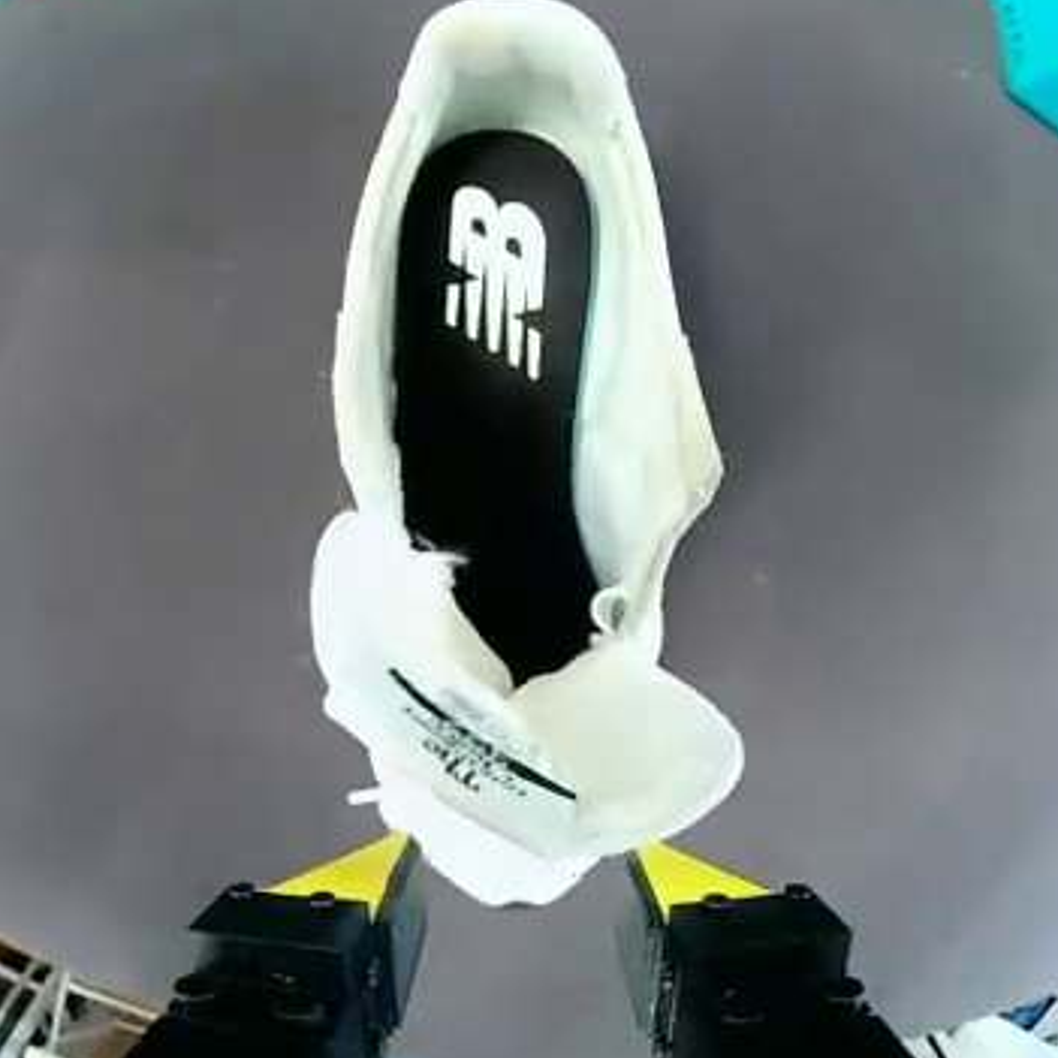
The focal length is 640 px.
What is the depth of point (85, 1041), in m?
1.209
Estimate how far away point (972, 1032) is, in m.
1.259
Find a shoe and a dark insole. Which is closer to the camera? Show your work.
Shoe: pixel (529, 453), depth: about 19.3 cm
Dark insole: pixel (495, 227), depth: about 16.7 cm
Comparison: 16.7 < 19.3
Closer to the camera: dark insole
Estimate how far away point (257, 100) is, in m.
0.180
